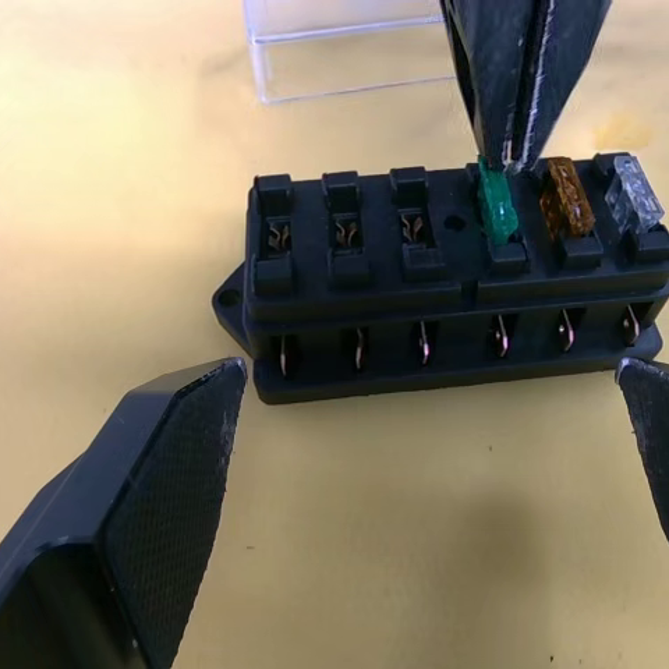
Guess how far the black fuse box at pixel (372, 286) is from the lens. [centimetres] 12.3 centimetres
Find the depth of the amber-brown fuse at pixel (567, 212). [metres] 0.126 metres
